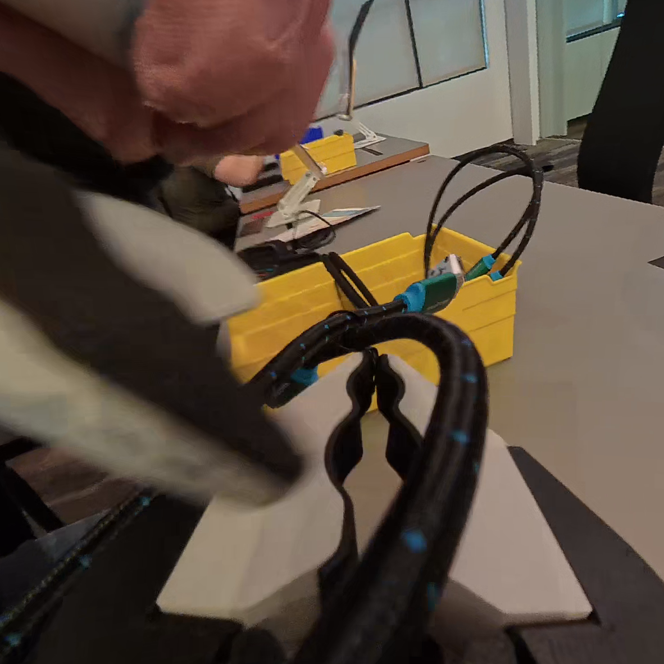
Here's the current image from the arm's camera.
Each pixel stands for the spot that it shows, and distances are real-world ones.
**What is the distance between pixel column 187, row 154 and pixel column 168, row 354, measured point to point?**
10.2 cm

**What's the camera's distance to pixel column 553, row 351?**
44.9 cm

**Is the camera closer to pixel column 485, row 7 than to pixel column 168, row 354?**
no

**How far does pixel column 187, row 154 lie from the point of view of this shot?**
12.9 cm

**camera to pixel column 249, row 304 distance pls**
9.4 cm

**Is pixel column 276, row 191 nearer to the point the photo was taken from than pixel column 562, row 386?**
no

